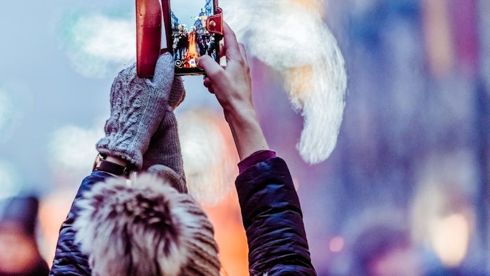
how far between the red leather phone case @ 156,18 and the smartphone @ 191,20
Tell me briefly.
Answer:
It's about 0.06 metres.
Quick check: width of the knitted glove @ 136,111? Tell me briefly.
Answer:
I'd say 0.09 metres.
